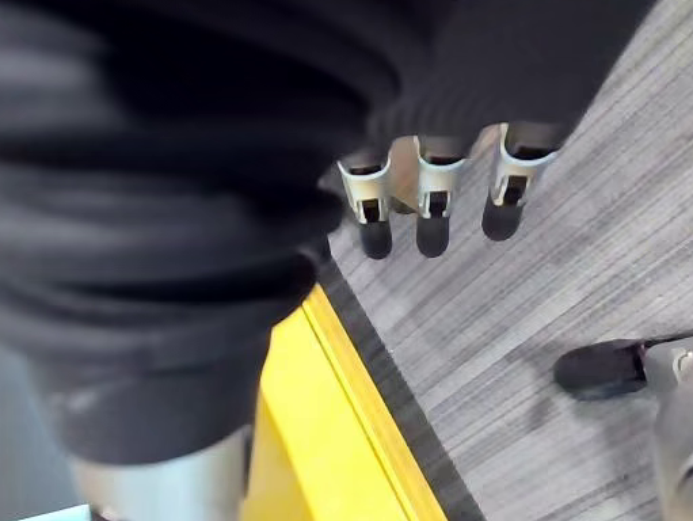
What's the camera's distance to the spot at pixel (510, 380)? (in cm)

59.5 centimetres

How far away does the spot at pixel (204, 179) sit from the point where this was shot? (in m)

0.053 metres

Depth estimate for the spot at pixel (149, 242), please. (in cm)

5.0 centimetres

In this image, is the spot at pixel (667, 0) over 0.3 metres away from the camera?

yes

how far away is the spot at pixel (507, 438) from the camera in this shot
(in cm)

58.3 centimetres

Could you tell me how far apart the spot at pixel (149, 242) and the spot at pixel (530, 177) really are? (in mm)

138 millimetres

